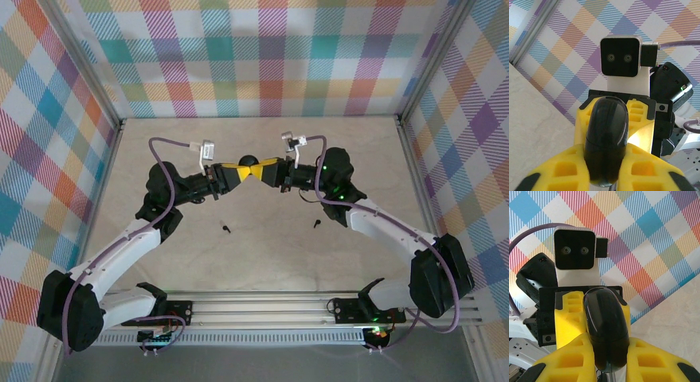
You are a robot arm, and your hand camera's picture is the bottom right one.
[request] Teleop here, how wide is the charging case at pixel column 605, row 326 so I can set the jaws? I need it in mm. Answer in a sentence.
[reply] The width across the charging case at pixel column 605, row 326 works out to 19 mm.
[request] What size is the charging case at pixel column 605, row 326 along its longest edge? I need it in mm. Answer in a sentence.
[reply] Along its longest axis, the charging case at pixel column 605, row 326 measures 46 mm.
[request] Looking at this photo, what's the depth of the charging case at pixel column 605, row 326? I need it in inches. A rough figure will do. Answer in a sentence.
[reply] The charging case at pixel column 605, row 326 has a depth from the camera of 3 in.
